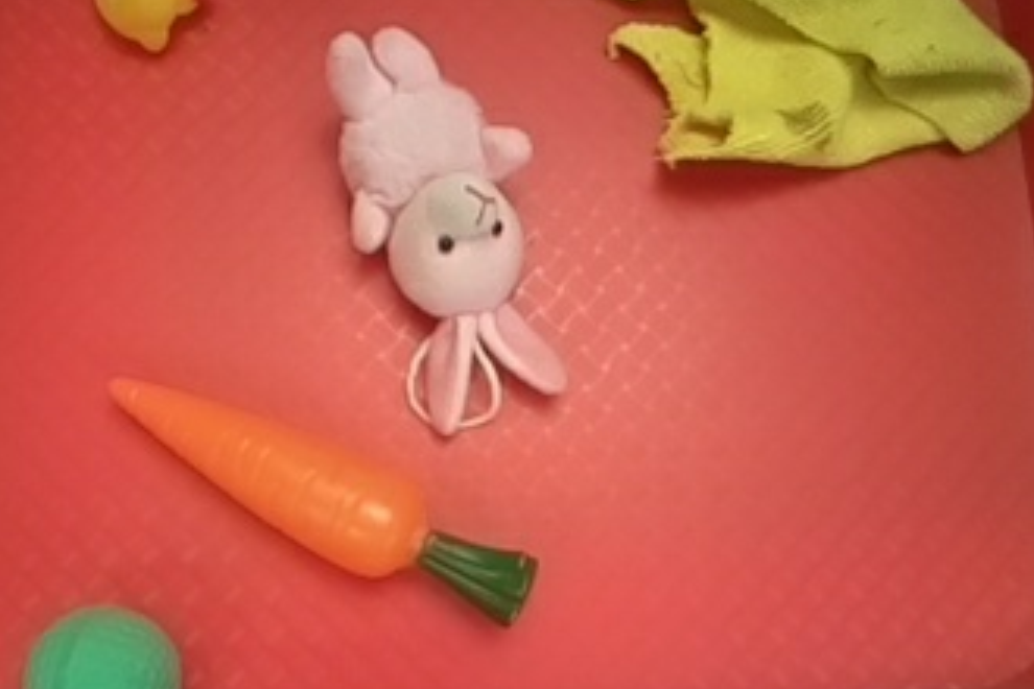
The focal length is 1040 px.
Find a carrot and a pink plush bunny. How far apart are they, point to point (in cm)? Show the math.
Carrot: at (305, 483), depth ≈ 26.7 cm
Pink plush bunny: at (433, 211), depth ≈ 26.5 cm
Gap across the image ≈ 7.7 cm
Depth gap = 26.7 - 26.5 = 0.2 cm
Straight-line distance = √(gap across the image² + depth gap²) = √(7.7² + 0.2²) = 7.7 cm
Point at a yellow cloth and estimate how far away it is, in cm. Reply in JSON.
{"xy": [806, 14], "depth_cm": 29.0}
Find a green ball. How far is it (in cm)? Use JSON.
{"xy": [104, 684], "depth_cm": 25.7}
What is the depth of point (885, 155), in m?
0.301
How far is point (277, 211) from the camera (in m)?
0.302
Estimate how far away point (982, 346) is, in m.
0.298
